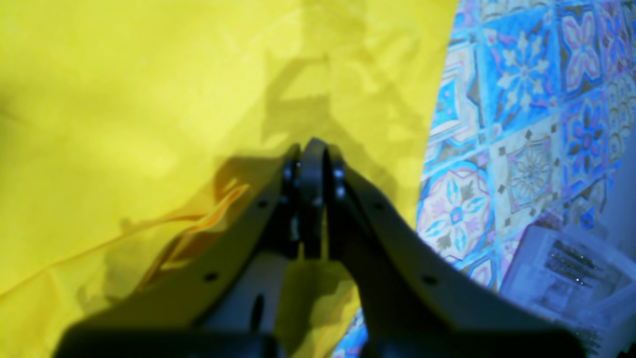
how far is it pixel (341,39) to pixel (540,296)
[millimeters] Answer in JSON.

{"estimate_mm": 319}

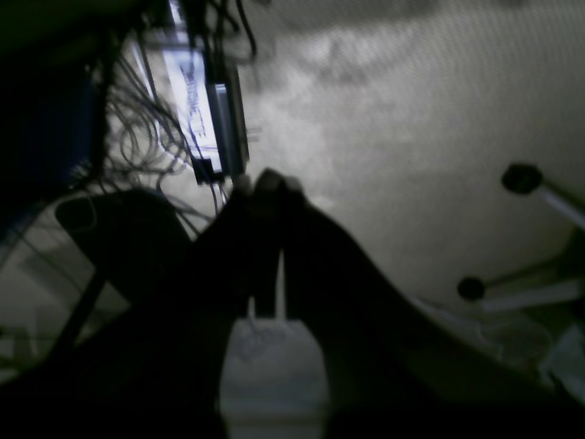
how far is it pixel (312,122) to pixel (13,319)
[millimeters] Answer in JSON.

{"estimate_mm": 1128}

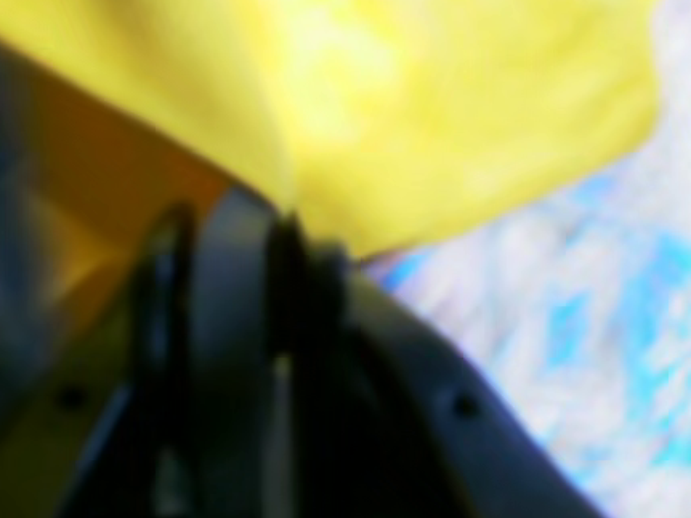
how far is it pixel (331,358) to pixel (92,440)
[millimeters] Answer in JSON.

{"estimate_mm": 29}

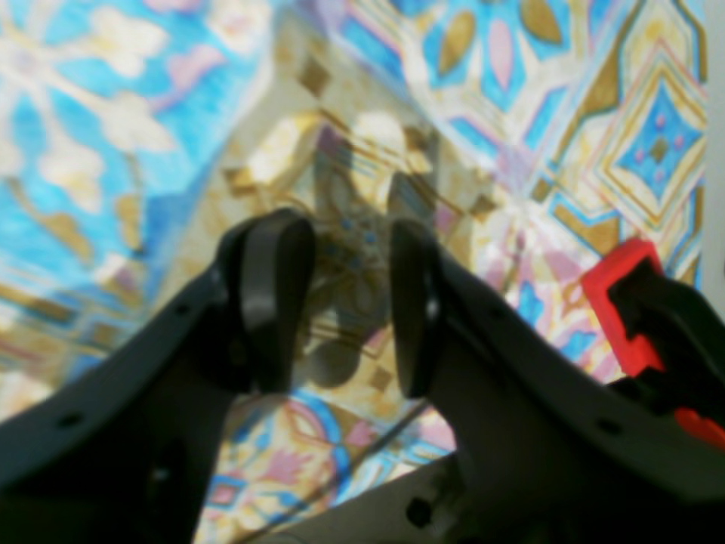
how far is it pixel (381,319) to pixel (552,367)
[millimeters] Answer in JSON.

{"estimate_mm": 74}

